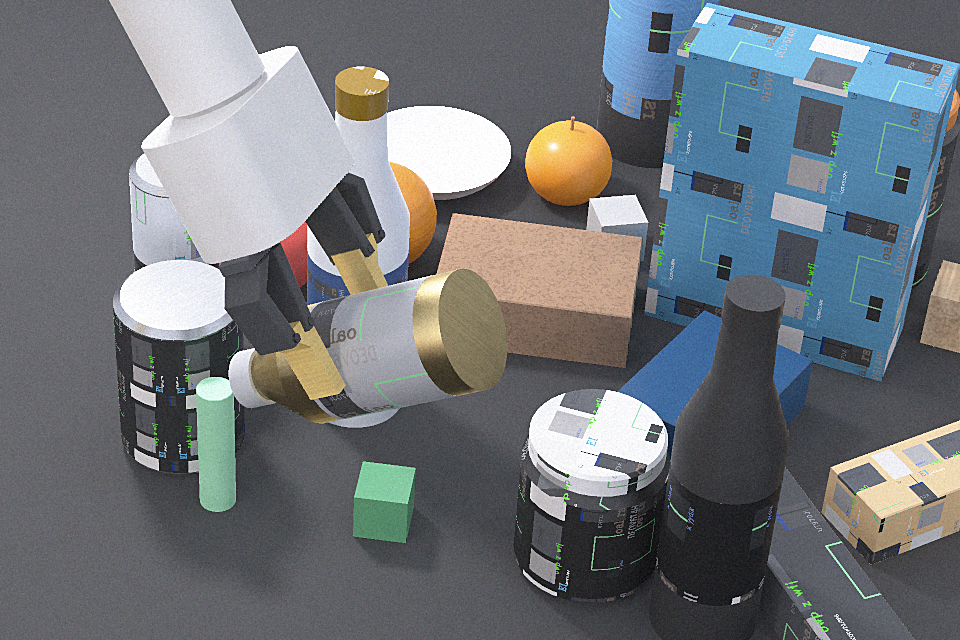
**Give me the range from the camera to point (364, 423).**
1.36 meters.

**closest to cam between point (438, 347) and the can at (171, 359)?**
Point (438, 347).

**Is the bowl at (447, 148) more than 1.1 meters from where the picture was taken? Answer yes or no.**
Yes.

